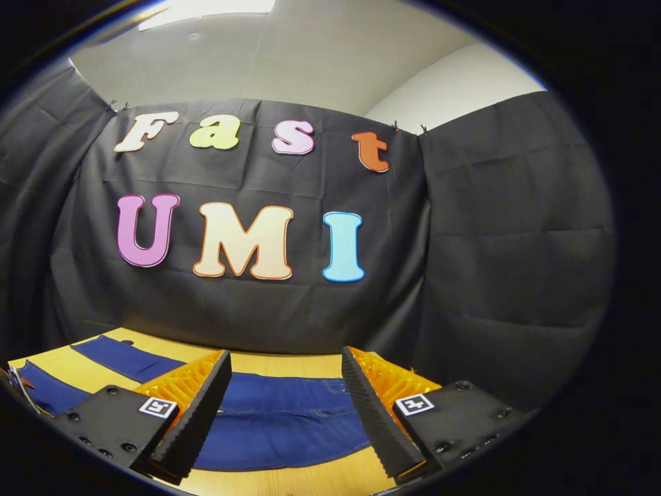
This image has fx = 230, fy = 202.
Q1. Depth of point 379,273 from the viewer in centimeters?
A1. Approximately 89.4 centimetres

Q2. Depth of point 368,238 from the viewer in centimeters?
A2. Approximately 89.5 centimetres

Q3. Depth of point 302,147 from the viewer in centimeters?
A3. Approximately 83.5 centimetres

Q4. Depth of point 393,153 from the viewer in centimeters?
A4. Approximately 102.2 centimetres

